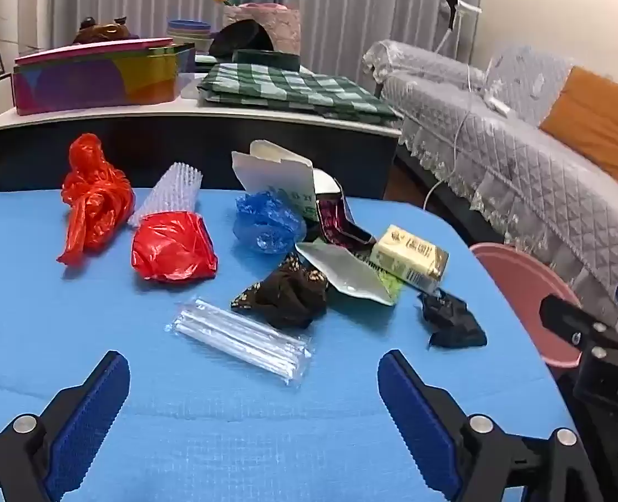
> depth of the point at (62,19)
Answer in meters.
1.345 meters.
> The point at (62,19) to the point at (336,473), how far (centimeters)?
249.5 centimeters.
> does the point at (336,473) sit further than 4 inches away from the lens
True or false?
True.
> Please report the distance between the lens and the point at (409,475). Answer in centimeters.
17.2 centimeters.
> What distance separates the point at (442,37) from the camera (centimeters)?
188.2 centimeters.
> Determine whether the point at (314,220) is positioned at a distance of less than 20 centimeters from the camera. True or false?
False.
